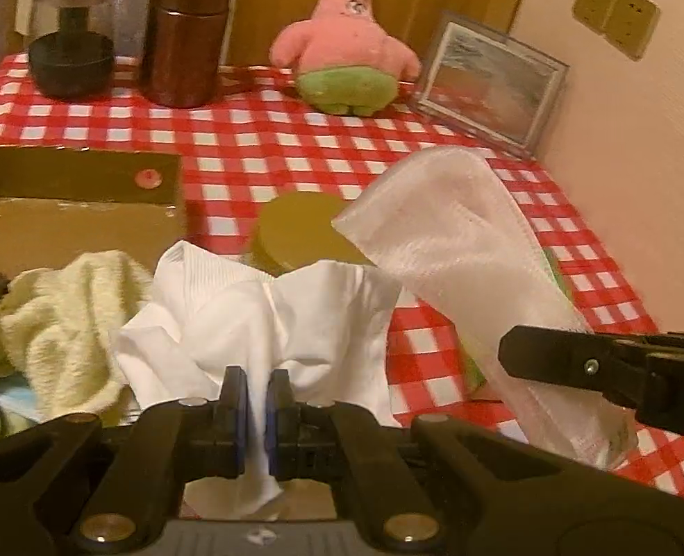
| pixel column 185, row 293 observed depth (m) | 0.162 |
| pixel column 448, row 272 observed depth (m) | 0.190 |
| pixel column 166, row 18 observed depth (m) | 0.550 |
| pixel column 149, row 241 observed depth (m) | 0.450 |
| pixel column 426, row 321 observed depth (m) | 0.482 |
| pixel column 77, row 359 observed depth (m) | 0.277 |
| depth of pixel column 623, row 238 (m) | 0.648 |
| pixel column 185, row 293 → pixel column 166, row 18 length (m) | 0.528 |
